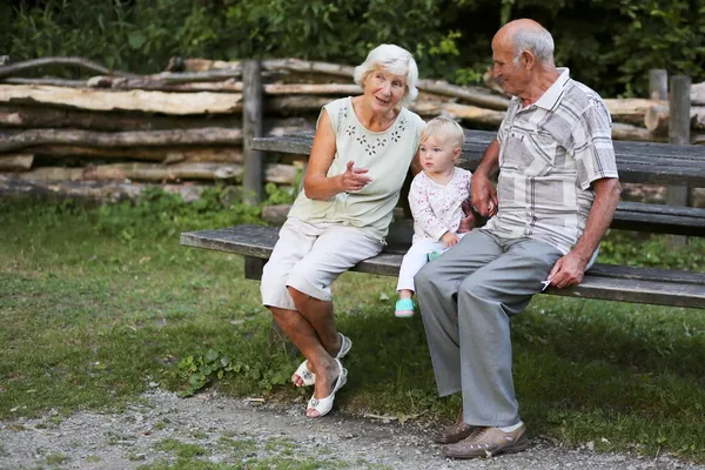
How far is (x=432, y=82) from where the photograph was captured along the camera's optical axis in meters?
8.56

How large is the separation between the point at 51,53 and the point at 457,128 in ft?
21.9

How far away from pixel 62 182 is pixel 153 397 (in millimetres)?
4643

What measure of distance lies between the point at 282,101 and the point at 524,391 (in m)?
4.51

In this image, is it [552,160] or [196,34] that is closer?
[552,160]

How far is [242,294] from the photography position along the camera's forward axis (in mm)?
6867

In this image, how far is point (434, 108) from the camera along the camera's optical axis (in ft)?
27.8

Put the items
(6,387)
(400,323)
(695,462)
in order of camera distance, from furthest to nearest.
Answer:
(400,323), (6,387), (695,462)

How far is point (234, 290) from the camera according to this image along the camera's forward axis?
273 inches

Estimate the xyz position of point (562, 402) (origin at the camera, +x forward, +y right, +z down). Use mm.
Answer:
(4906, 887, 708)

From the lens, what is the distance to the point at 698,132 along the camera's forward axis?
8047 millimetres

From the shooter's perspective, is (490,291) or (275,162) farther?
(275,162)

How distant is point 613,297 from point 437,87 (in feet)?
14.7

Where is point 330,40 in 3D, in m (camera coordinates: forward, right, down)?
(9.34, -0.17, -1.56)

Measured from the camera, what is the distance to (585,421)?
4.60 metres

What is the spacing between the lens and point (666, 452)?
4.37m

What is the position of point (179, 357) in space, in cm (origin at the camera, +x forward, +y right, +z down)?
(557, -83, 59)

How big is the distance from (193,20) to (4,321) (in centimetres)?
447

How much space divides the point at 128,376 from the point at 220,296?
5.14 feet

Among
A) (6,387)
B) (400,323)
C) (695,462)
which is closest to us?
(695,462)

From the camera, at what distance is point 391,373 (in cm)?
520

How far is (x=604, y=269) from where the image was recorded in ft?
15.3

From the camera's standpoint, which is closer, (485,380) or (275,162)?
(485,380)
